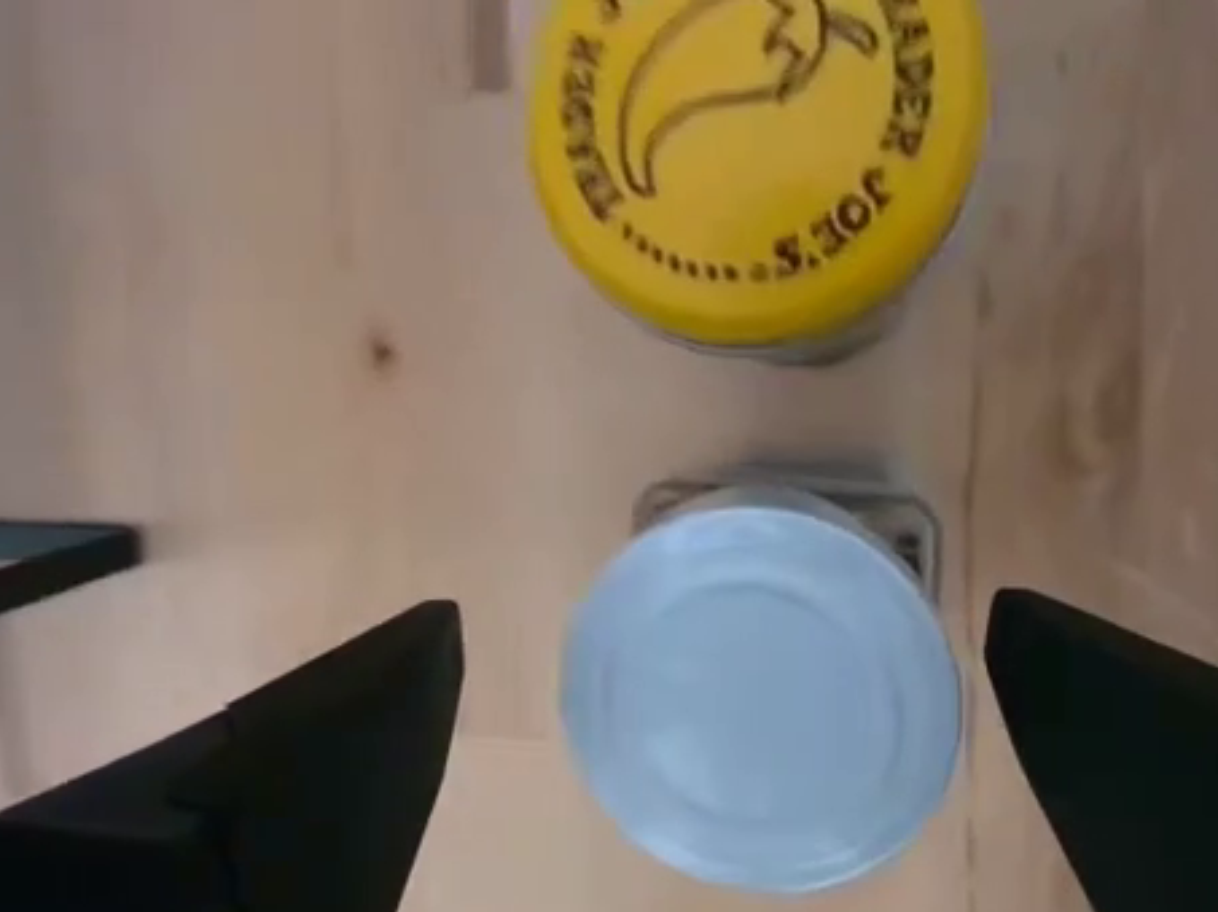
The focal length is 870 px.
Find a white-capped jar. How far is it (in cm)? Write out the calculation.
Position in the image: (764, 684)
Edge pixels: (563, 677), (958, 677)
Size in pixels = 958 - 563 = 395 px
Real size ≈ 4.4 cm
Distance = focal length * real size / size in pixels = 870 * 4.4 / 395 = 9.7 cm
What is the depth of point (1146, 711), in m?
0.076
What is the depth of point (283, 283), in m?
0.223
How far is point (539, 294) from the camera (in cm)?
20.8
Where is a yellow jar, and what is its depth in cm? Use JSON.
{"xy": [756, 162], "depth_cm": 8.7}
